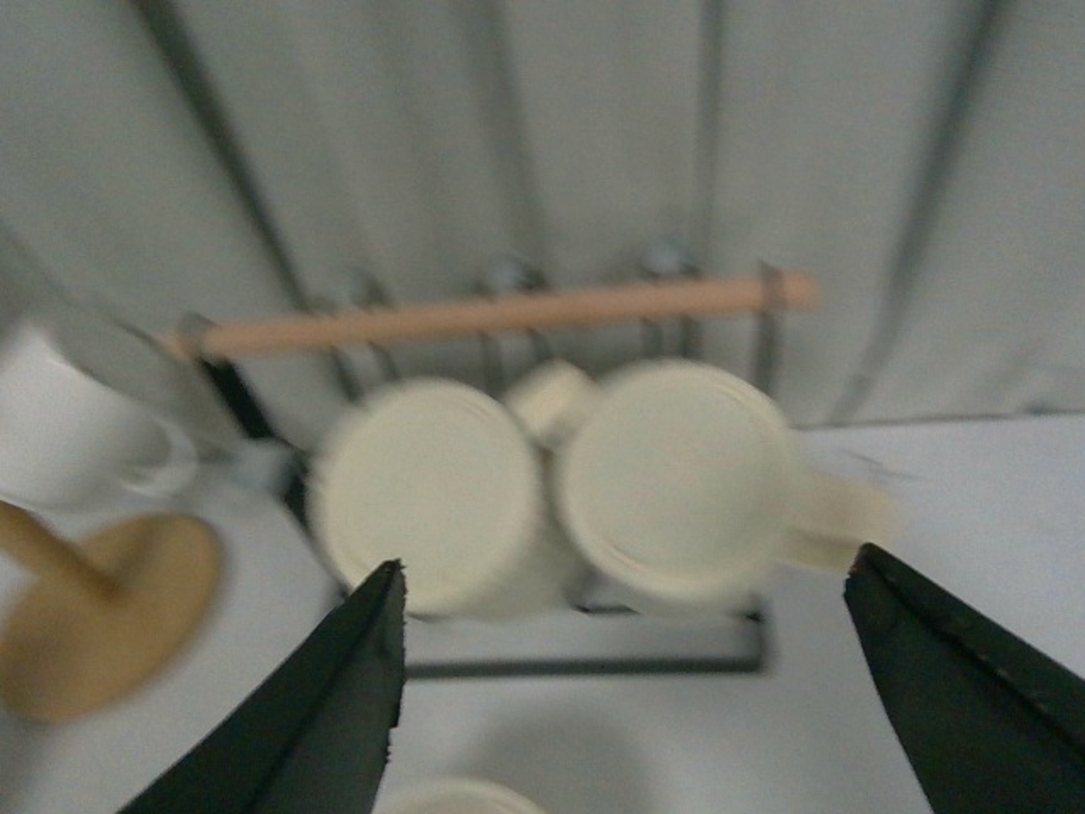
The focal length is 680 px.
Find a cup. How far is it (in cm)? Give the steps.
Pixel: (77, 440)
Edges: (98, 331), (98, 494)
Apparent size = 494 - 331 = 163 px
Physical size ~ 7.3 cm
Distance = focal length * physical size / apparent size = 680 * 7.3 / 163 = 30.5 cm
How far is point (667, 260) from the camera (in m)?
0.295
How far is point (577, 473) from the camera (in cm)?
20.3
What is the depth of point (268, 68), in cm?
24.8
